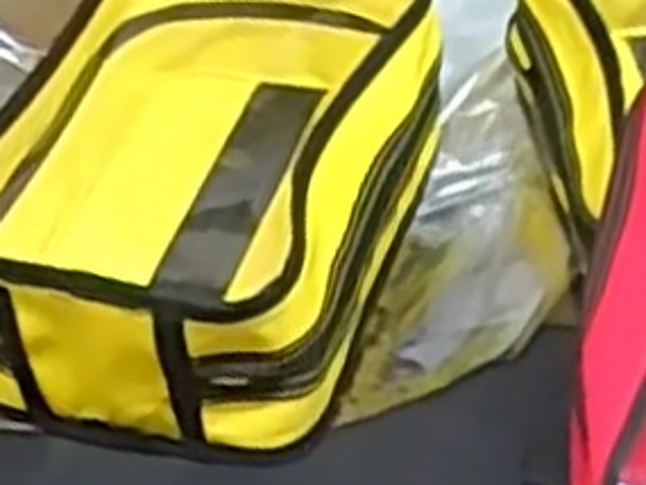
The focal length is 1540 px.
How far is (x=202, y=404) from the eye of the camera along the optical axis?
0.613 meters

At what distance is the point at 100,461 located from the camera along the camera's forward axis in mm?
629

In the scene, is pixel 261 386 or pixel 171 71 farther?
pixel 171 71

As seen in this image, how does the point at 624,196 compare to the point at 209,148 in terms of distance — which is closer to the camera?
the point at 624,196

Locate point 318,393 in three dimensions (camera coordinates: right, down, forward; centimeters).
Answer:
(-0.2, 6.1, 62.2)

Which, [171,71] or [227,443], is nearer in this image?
[227,443]

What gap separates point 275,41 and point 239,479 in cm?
26.3

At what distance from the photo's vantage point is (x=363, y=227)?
0.654m

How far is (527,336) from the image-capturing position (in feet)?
2.180

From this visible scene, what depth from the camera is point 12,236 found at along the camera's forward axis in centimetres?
70.3

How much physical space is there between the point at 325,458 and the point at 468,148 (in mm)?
212

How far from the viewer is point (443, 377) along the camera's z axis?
0.655 meters

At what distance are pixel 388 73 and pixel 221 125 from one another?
4.84 inches

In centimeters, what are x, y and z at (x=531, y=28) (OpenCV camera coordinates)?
(9.9, -10.1, 73.1)

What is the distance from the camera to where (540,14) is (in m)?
0.722

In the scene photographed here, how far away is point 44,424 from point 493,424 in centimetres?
18.8

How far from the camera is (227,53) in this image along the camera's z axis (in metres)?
0.776

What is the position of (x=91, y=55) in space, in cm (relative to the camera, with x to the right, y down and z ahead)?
(-10.9, -8.8, 73.2)

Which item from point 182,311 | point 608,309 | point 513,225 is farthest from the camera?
point 513,225

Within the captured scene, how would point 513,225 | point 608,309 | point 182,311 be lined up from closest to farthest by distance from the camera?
1. point 608,309
2. point 182,311
3. point 513,225

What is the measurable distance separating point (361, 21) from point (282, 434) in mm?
218

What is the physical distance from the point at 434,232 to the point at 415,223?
0.033ft

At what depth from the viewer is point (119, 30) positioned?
74.2 centimetres
